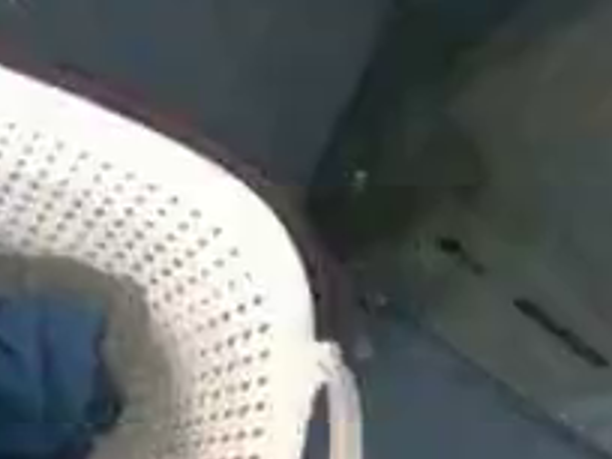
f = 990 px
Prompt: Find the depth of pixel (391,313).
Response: about 824 mm

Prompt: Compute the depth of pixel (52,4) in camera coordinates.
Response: about 720 mm

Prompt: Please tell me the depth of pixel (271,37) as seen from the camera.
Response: about 792 mm

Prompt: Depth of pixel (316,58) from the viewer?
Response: about 806 mm

